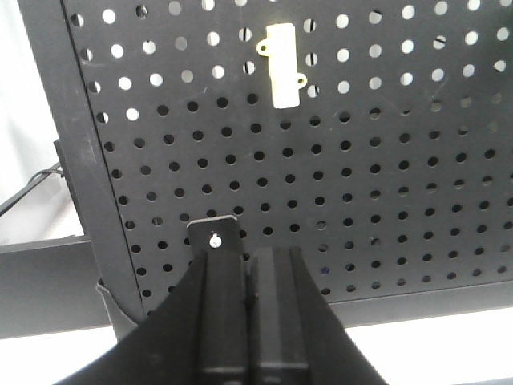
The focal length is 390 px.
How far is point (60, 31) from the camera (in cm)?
18.7
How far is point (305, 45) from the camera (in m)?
0.190
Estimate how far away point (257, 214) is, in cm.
22.5
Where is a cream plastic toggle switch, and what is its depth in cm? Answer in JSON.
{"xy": [282, 65], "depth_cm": 18.7}
